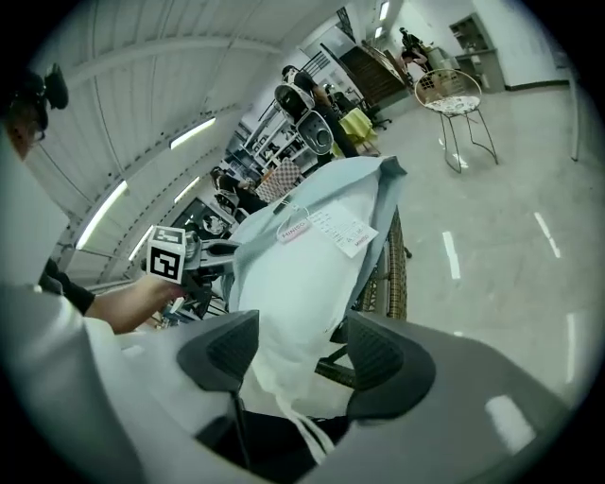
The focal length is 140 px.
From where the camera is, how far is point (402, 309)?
169 mm

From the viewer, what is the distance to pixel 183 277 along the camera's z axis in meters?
0.199

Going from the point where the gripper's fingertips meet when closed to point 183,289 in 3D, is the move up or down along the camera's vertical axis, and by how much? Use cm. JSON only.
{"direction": "down", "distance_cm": 3.6}

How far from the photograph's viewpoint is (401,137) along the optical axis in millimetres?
1585

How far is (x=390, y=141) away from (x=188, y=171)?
17.810 feet

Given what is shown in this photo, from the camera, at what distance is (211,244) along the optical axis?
10.65 inches

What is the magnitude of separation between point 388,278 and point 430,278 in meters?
0.727

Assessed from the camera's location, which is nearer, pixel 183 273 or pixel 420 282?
pixel 183 273

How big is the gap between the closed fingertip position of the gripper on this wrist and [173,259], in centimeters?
20.9

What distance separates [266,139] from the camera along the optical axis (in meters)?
3.441

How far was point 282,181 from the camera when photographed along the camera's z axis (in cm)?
253.7

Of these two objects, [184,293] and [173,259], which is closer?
[173,259]

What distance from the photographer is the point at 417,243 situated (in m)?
0.772

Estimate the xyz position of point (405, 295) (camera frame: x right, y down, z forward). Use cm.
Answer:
(16.5, 8.5, 18.9)

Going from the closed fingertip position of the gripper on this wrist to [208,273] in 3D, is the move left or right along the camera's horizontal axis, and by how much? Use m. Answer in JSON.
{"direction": "left", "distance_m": 0.164}

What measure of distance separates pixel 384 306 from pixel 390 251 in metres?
0.089

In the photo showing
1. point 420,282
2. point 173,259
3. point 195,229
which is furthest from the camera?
point 195,229

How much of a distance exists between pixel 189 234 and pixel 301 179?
3006mm

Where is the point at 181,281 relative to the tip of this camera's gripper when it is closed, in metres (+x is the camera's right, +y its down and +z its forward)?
(-0.196, 0.014, 0.093)

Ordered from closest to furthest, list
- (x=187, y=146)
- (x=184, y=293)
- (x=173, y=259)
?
(x=173, y=259) < (x=184, y=293) < (x=187, y=146)

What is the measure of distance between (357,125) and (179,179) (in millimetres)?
4929

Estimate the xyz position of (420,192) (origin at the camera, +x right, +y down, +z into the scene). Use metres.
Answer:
(0.987, -0.410, 0.943)

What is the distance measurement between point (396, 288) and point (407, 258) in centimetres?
79.8

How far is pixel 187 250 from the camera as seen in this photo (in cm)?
21.6

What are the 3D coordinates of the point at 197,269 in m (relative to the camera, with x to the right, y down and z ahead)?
(-0.175, 0.047, 0.208)

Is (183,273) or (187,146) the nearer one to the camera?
(183,273)

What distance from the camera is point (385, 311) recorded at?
171mm
